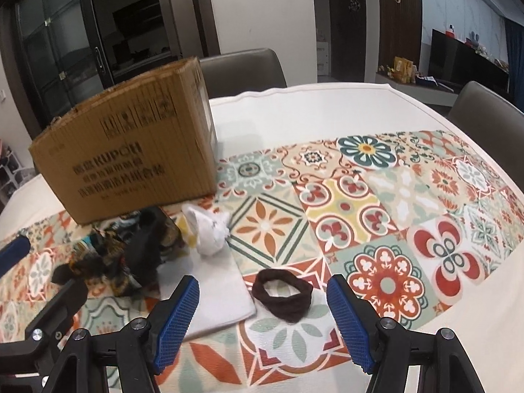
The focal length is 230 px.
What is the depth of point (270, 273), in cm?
17.9
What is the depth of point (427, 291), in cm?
15.9
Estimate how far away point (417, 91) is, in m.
1.670
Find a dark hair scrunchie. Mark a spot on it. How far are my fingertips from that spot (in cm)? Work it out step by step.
Where the fingertips would meet: at (264, 280), depth ≈ 12.9 cm
Dark hair scrunchie: at (292, 308), depth ≈ 16.1 cm
Ahead = object depth - fingertip depth = 16.1 - 12.9 = 3.2 cm
Right of the fingertips ≈ 2.1 cm
Down from the fingertips ≈ 3.2 cm
Straight-line distance = √(ahead² + right² + down²) = √(3.2² + 2.1² + 3.2²) = 5.0 cm
